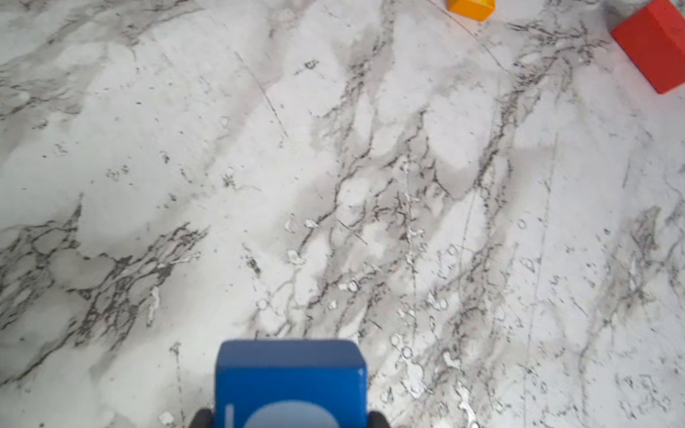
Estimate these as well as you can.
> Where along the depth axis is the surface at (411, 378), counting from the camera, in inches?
about 9 in
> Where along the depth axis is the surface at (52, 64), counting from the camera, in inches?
about 8 in
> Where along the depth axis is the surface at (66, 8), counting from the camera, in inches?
about 8 in
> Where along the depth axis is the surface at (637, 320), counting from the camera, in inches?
about 12 in
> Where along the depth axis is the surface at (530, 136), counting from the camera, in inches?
about 12 in
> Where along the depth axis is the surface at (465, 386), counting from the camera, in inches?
about 9 in
